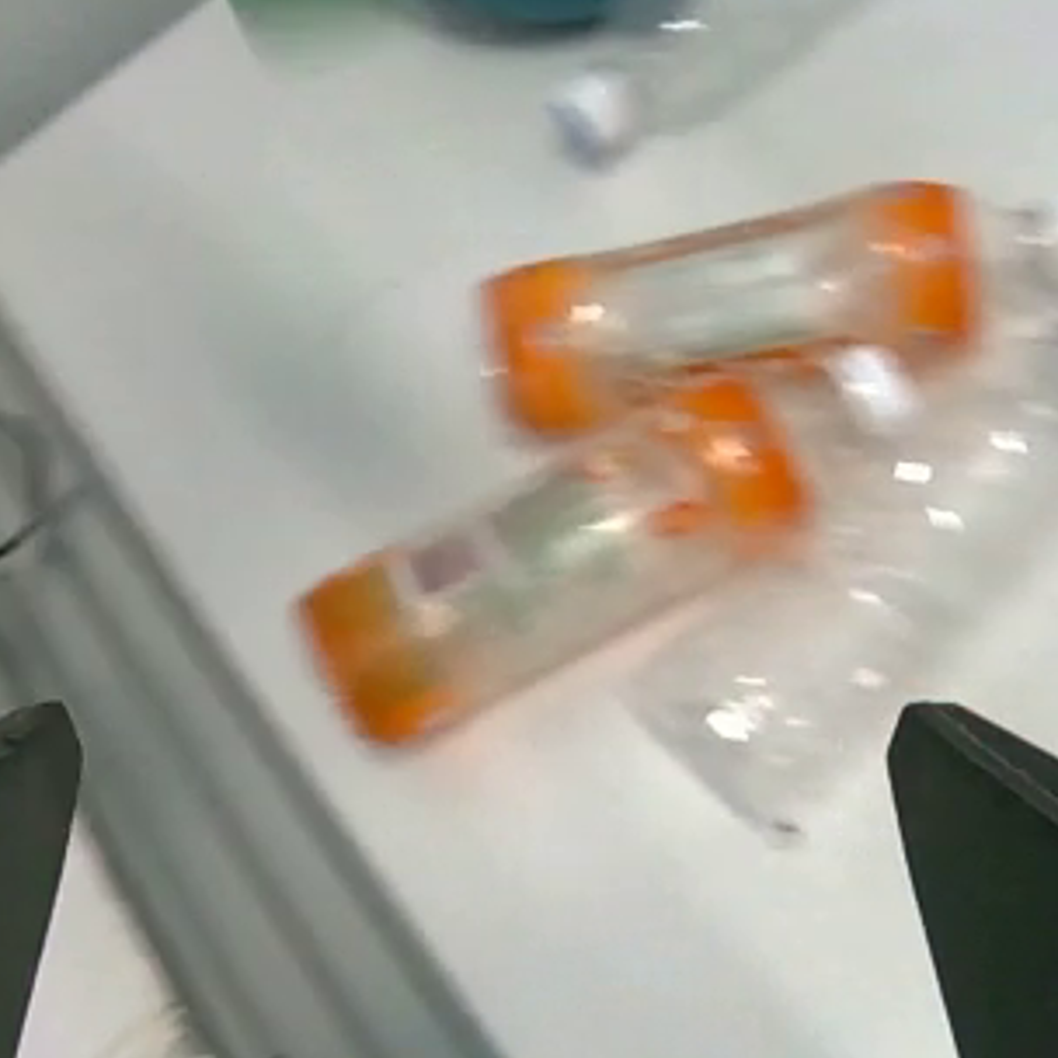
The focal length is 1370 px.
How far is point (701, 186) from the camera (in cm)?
57.9
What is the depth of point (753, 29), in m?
0.603
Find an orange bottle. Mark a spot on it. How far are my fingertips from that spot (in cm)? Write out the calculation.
Where the fingertips would meet: at (479, 736), depth ≈ 14.9 cm
Orange bottle: at (454, 617), depth ≈ 45.1 cm
Forward = object depth - fingertip depth = 45.1 - 14.9 = 30.2 cm
Right of the fingertips ≈ -1.2 cm
Down from the fingertips ≈ 0.9 cm
Total distance = √(forward² + right² + down²) = √(30.2² + (-1.2)² + 0.9²) = 30.2 cm
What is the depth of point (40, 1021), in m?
0.486
